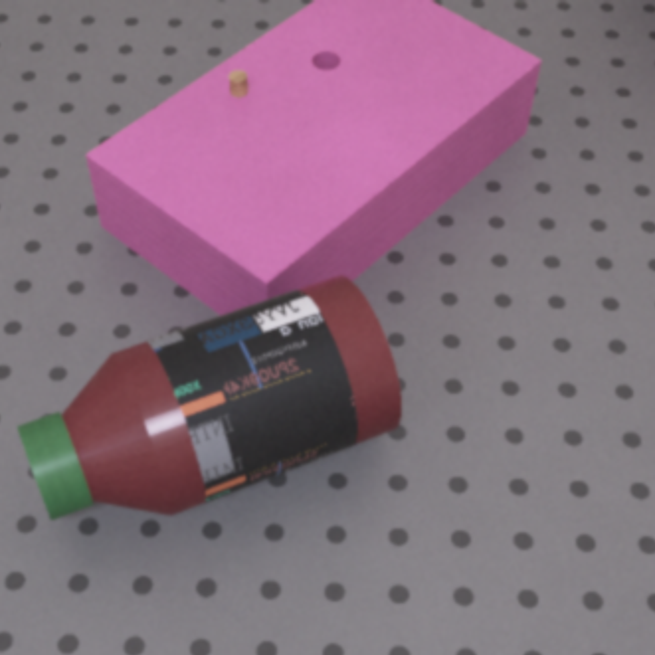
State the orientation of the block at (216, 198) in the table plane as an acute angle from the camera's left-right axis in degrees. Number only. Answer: 48
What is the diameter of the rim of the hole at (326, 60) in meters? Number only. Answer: 0.01
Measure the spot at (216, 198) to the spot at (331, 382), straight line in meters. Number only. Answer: 0.09
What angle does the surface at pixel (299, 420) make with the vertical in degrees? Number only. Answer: 29
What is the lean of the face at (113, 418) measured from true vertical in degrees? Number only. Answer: 56
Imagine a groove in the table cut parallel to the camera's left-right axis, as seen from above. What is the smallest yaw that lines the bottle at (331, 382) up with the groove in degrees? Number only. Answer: 25
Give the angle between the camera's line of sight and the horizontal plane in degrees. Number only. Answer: 52
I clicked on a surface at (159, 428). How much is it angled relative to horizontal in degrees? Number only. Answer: 34
